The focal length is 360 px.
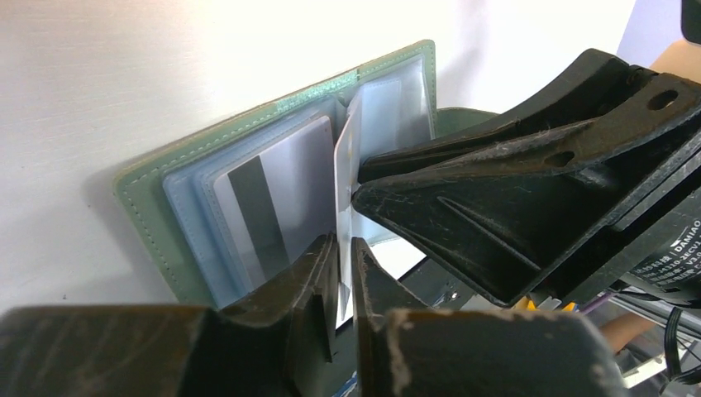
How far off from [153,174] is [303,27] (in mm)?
72

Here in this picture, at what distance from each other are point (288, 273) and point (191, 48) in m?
0.07

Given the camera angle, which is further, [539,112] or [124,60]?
[539,112]

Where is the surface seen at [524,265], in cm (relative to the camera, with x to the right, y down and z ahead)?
(7.0, 2.6, 14.8)

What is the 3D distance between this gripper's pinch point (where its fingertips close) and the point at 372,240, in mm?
60

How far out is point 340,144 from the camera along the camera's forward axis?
5.59 inches

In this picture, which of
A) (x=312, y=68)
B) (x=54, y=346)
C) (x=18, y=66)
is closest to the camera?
(x=54, y=346)

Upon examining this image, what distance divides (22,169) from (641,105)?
0.18 metres

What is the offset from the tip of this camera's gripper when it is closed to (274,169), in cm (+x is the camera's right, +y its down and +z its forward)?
(-2.7, -2.9, -0.8)

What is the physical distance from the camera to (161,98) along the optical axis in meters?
0.10

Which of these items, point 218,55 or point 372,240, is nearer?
point 218,55

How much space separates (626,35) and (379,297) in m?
0.69

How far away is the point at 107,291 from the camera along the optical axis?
110mm

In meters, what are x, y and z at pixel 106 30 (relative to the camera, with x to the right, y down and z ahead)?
(-0.061, -0.042, 0.087)

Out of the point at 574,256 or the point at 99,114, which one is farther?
the point at 574,256

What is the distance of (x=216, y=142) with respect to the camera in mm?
119

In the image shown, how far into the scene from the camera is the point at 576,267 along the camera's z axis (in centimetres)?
14.8

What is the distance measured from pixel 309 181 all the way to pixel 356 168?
0.03m

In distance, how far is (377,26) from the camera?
155mm

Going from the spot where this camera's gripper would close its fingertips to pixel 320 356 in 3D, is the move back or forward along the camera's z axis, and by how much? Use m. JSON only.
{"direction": "back", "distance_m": 0.059}

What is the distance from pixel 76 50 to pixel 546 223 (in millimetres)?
159

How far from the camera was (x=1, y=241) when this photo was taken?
8.7 cm

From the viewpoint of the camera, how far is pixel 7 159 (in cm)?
8.2

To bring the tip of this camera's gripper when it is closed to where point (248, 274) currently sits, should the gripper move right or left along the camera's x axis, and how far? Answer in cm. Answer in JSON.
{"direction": "left", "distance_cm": 4.0}

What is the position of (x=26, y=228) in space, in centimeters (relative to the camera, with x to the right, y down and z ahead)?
(-8.3, 0.7, 8.9)

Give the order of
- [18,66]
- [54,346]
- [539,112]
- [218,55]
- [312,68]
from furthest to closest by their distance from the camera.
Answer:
[539,112] → [312,68] → [218,55] → [18,66] → [54,346]

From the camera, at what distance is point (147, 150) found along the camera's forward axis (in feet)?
0.34
